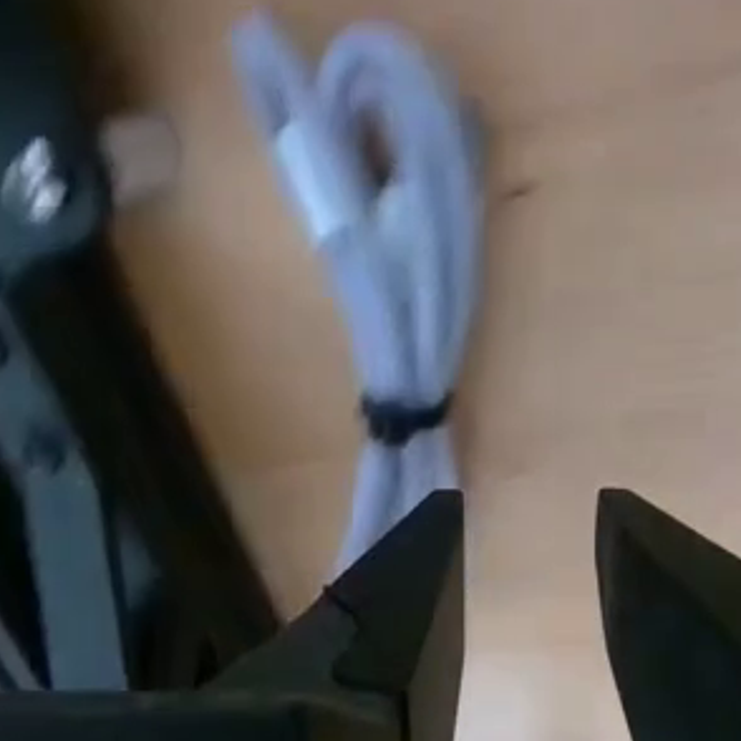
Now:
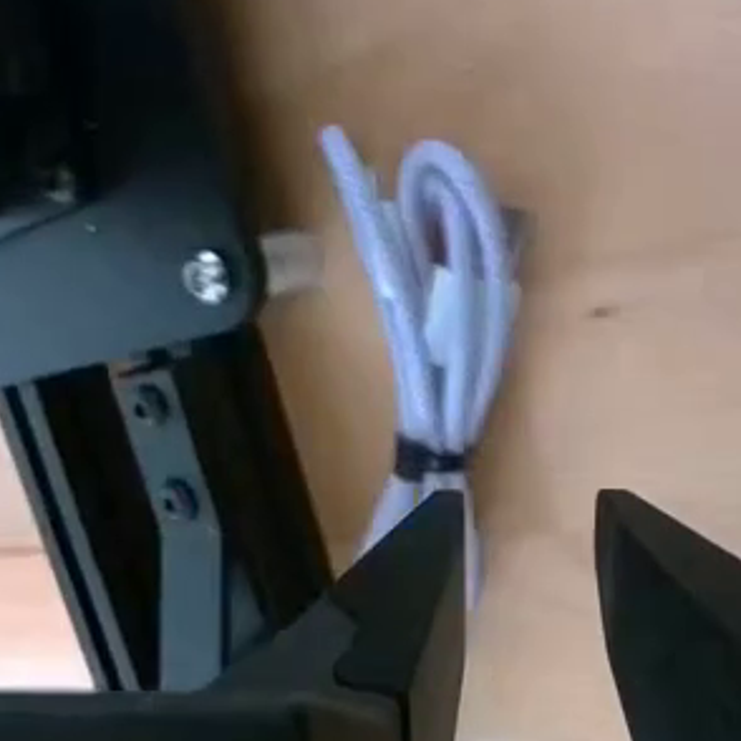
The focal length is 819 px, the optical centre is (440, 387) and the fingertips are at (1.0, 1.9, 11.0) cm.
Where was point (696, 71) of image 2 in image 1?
out of view
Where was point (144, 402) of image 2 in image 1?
out of view
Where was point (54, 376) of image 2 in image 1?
out of view
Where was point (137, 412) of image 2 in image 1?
out of view
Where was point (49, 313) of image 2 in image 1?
out of view
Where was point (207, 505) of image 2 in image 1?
[75, 452]
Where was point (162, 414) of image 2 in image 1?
[1, 353]
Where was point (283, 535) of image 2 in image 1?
[170, 476]
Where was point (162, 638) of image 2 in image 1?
[44, 607]
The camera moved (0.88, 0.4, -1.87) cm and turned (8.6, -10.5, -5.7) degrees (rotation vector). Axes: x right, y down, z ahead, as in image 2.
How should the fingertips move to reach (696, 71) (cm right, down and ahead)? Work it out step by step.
Match in image 1: out of view, so can't triangulate
Depth by eye ≈ 11.9 cm
Right of the camera = (x - centre x) * depth / focal length = (696 - 440) * 11.9 / 819 = 3.7 cm
Down from the camera = (y - centre y) * depth / focal length = (71 - 387) * 11.9 / 819 = -4.6 cm
From the fingertips = (right, down, depth) - fingertips = (3.7, -4.6, 11.9) - (1.0, 1.9, 11.0) = (2.7, -6.5, 0.9) cm
Would the fingertips close on that exact spot? no
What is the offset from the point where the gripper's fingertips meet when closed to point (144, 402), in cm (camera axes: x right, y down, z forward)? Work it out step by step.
Match in image 1: out of view, so can't triangulate
Depth by eye ≈ 16.4 cm
Right of the camera = (x - centre x) * depth / focal length = (144 - 440) * 16.4 / 819 = -5.9 cm
Down from the camera = (y - centre y) * depth / focal length = (402 - 387) * 16.4 / 819 = 0.3 cm
From the fingertips = (right, down, depth) - fingertips = (-5.9, 0.3, 16.4) - (1.0, 1.9, 11.0) = (-6.9, -1.6, 5.4) cm
Would the fingertips close on that exact spot? no
